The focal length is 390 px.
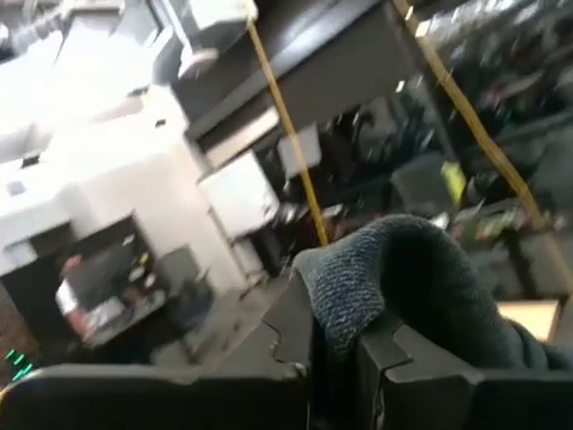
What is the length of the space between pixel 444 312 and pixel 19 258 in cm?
383.0

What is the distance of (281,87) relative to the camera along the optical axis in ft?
10.664

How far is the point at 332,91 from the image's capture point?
3038 millimetres

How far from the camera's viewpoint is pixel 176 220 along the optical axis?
3.704 m

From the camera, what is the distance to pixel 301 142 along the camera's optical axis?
3.059 metres

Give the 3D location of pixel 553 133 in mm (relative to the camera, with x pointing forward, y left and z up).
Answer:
(2510, -1734, 532)

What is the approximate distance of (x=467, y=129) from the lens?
268.6cm

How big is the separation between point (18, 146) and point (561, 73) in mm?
3933

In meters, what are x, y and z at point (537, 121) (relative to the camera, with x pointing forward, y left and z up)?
(2.532, -1.647, 0.614)

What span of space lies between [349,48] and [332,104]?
425 millimetres

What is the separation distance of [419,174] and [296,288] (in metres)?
2.422

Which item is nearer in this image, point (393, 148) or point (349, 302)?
point (349, 302)

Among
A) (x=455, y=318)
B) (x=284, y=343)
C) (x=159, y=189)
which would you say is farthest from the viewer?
(x=159, y=189)

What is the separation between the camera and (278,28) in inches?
120.73

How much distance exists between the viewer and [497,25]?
2472mm

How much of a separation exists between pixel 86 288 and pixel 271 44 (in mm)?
2290

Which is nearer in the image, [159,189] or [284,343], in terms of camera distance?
[284,343]

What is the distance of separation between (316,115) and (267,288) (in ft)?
5.502

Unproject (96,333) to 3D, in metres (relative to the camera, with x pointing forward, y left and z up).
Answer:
(2.383, 1.191, -0.743)

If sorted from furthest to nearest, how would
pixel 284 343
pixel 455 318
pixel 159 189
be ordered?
pixel 159 189
pixel 455 318
pixel 284 343

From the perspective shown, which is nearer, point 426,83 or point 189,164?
point 426,83

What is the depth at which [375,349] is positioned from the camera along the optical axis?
0.065 metres

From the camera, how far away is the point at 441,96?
2697mm
